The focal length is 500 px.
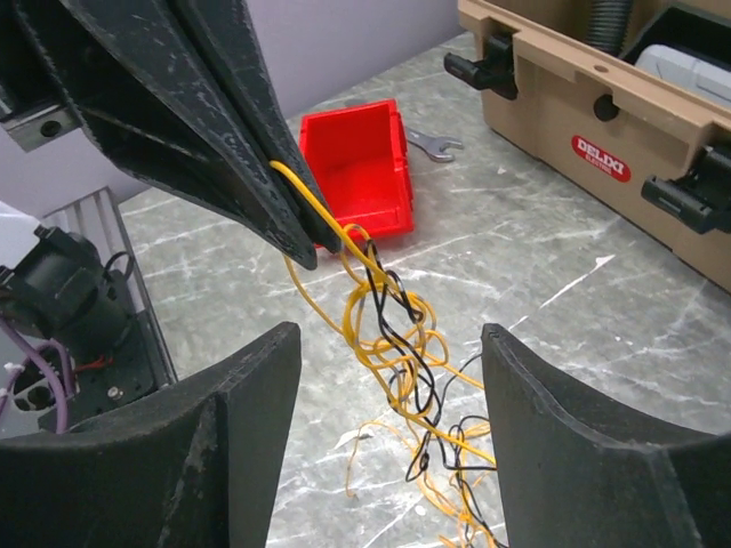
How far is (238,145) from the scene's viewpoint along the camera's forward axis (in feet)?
0.432

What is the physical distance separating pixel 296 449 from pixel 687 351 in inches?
13.78

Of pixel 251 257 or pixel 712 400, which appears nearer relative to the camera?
pixel 712 400

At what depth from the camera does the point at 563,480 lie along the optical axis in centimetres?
6.7

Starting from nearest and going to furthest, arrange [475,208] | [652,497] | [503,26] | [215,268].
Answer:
[652,497], [503,26], [475,208], [215,268]

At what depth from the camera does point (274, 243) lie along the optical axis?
0.157 metres

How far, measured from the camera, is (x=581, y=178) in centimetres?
52.9

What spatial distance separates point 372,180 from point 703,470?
61.4 cm

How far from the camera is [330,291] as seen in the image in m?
0.541

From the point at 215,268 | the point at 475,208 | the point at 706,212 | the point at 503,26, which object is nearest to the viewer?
the point at 706,212

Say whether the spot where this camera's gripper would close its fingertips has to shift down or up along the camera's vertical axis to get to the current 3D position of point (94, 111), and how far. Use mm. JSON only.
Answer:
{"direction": "up", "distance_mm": 64}

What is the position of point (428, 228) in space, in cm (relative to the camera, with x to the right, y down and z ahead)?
(7.4, -5.2, 56.7)

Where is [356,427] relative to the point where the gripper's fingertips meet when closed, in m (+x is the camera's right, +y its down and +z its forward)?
(-0.014, 0.117, 0.288)

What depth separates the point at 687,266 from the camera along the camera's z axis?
45.5cm

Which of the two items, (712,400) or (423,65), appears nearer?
(712,400)

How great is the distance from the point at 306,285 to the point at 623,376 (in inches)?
12.94

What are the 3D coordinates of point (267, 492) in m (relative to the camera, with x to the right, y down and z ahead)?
(-0.022, 0.050, 0.116)

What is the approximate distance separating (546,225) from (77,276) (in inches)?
18.37

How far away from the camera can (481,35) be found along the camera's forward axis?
0.508 m

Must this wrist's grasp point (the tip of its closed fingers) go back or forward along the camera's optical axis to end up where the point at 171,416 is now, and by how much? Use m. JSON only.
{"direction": "back", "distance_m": 0.068}

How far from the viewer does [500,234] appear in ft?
1.757

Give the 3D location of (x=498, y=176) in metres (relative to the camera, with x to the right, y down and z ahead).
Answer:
(0.163, -0.120, 0.594)

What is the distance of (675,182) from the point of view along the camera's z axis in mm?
355

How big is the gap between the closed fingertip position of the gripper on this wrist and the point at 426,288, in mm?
369

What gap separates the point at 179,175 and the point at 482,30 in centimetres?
44.4

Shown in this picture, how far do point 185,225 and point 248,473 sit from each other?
0.617 meters

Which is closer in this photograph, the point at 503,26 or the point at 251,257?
the point at 503,26
